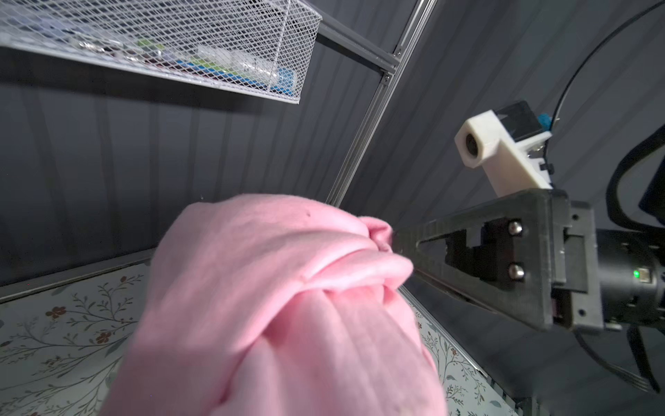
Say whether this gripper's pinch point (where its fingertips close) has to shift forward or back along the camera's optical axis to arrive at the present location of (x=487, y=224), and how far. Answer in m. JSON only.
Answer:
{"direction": "forward", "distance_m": 0.044}

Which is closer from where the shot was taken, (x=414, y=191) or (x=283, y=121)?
(x=283, y=121)

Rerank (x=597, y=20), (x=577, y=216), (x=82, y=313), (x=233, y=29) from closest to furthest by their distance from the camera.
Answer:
(x=577, y=216), (x=233, y=29), (x=82, y=313), (x=597, y=20)

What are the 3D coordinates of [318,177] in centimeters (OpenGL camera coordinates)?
(-4.5, 8.8, -73.7)

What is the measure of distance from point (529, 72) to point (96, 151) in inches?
30.22

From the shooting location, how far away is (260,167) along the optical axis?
0.551 meters

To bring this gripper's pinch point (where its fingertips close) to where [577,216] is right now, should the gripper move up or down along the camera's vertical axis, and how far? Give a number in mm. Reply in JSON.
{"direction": "up", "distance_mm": 47}

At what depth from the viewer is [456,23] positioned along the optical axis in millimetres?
543

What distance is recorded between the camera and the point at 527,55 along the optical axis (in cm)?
47.1

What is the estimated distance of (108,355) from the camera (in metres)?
0.325

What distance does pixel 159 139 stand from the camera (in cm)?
37.2

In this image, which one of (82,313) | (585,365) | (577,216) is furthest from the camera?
(585,365)

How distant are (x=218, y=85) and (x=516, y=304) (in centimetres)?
30.7

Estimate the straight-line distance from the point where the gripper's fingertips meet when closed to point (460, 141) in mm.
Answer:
193

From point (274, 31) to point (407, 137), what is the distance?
0.468 meters

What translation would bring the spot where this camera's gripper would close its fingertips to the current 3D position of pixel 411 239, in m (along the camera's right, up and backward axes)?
(0.049, 0.033, -0.048)

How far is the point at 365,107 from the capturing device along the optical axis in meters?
0.683

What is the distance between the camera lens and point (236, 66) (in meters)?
0.297

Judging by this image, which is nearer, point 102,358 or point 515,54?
point 102,358

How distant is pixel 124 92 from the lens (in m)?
0.309

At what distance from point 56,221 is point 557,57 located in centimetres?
89.3

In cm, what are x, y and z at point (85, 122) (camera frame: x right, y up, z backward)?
(-32.0, 10.3, -30.2)

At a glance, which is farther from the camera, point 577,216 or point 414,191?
point 414,191

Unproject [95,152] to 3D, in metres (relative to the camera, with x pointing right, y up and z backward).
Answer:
(-0.333, 0.073, -0.327)

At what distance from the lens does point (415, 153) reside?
653 millimetres

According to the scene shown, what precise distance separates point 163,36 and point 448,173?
1.983 ft

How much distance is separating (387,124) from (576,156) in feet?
1.367
